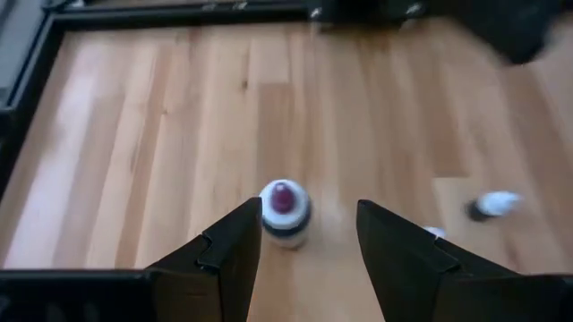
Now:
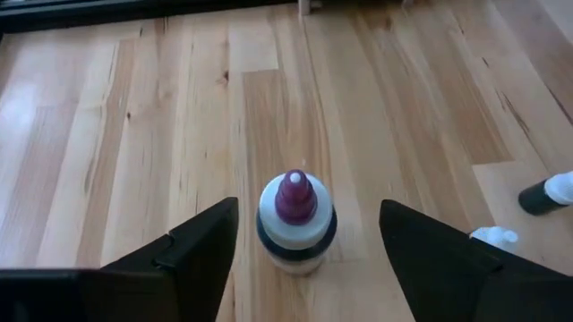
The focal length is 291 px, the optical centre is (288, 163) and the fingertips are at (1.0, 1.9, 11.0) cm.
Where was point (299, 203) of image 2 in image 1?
[285, 202]
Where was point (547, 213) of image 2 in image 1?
[485, 221]
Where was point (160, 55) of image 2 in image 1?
[192, 60]
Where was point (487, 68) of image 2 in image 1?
[463, 97]
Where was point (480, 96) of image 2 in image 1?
[454, 120]
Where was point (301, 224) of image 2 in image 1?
[286, 213]
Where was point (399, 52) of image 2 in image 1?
[391, 75]
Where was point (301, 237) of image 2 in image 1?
[287, 221]
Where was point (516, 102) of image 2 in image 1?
[482, 129]
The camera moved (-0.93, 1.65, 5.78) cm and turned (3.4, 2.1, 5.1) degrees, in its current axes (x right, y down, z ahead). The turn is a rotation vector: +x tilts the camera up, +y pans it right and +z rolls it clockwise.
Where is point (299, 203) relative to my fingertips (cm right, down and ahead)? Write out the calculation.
Same point in image 1: (285, 202)
Lens distortion: small
With the camera's turn undone = (285, 202) rotated by (-3.4, -2.1, -5.1) degrees = (279, 220)
Shift in x = 279 - 299 = -20 px
Pixels from centre = 279 - 288 = -9 px
Depth = (focal length * move right - pixels from centre * move ahead) / shift = (291 * (-0.93) - (-9) * 5.78) / (-20) = (-270.63 - (-52.02)) / (-20) = -218.61 / (-20) = 10.9 cm
Right of the camera = (x - centre x) * depth / focal length = (299 - 288) * 10.9 / 291 = 0.4 cm
Down from the camera = (y - centre y) * depth / focal length = (203 - 163) * 10.9 / 291 = 1.5 cm
Offset = (right, down, depth) - fingertips = (0.4, 1.5, 10.9) - (1.0, 1.9, 11.0) = (-0.6, -0.4, -0.1) cm
Between the fingers? yes
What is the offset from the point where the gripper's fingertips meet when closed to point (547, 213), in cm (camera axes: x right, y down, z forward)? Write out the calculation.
Same point in image 1: (485, 221)
Lens distortion: small
With the camera's turn undone = (485, 221) rotated by (-3.4, -2.1, -5.1) degrees = (477, 220)
Shift in x = 477 - 547 = -70 px
Pixels from centre = 477 - 288 = 189 px
Depth = (focal length * move right - pixels from centre * move ahead) / shift = (291 * (-0.93) - 189 * 5.78) / (-70) = (-270.63 - 1092.42) / (-70) = -1363.05 / (-70) = 19.5 cm
Right of the camera ≈ 17.6 cm
Down from the camera ≈ 3.4 cm
Offset = (right, down, depth) - fingertips = (17.6, 3.4, 19.5) - (1.0, 1.9, 11.0) = (16.6, 1.5, 8.5) cm
Between the fingers? no
